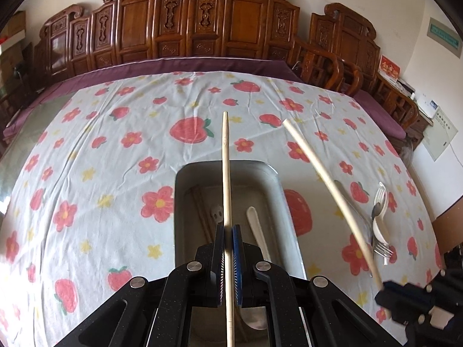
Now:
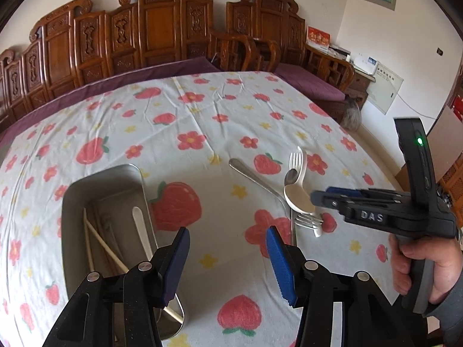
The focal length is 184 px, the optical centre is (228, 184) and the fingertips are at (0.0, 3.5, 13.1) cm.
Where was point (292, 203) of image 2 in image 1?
[380, 234]
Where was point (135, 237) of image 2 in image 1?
[250, 239]
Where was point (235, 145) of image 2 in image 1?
[336, 167]
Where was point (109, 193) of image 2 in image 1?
[218, 183]
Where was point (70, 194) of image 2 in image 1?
[182, 174]
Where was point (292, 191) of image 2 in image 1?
[378, 222]
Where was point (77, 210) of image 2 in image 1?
[180, 194]
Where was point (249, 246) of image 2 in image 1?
[343, 262]
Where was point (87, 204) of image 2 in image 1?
[188, 189]
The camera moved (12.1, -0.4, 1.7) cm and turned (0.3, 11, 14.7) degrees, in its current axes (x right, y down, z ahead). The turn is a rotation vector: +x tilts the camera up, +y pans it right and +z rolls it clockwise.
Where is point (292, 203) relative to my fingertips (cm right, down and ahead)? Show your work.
In image 1: (380, 234)
Lens distortion: too large to triangulate
Estimated depth ≈ 23.4 cm
Right of the camera ≈ 8.5 cm
Down from the camera ≈ 2.5 cm
Offset = (right, down, depth) - fingertips = (8.5, 2.5, 23.4) - (0.0, 3.5, 13.1) = (8.5, -1.0, 10.3) cm
Would closing now pinch that exact spot? no
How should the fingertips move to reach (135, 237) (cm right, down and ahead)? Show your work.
In image 1: (250, 239)
Lens distortion: too large to triangulate
Estimated depth ≈ 21.0 cm
Right of the camera ≈ -12.0 cm
Down from the camera ≈ 6.8 cm
Offset = (right, down, depth) - fingertips = (-12.0, 6.8, 21.0) - (0.0, 3.5, 13.1) = (-12.0, 3.3, 7.9) cm
Would closing now pinch that exact spot? no
